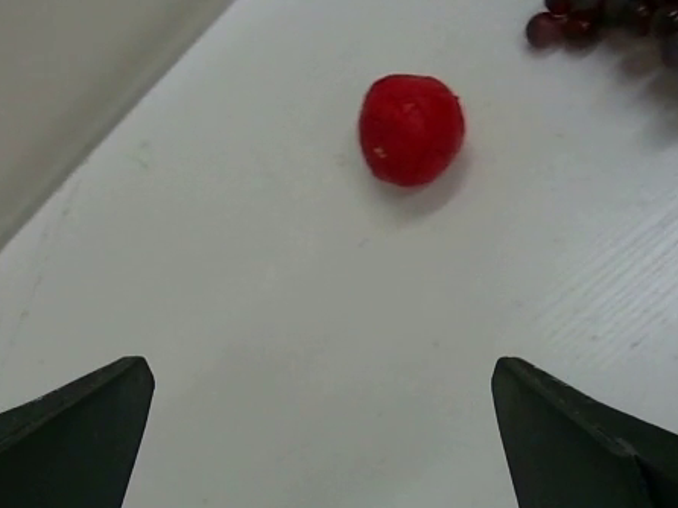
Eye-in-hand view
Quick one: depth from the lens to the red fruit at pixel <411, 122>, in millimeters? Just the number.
339
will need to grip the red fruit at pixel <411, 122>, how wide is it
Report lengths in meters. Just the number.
0.062
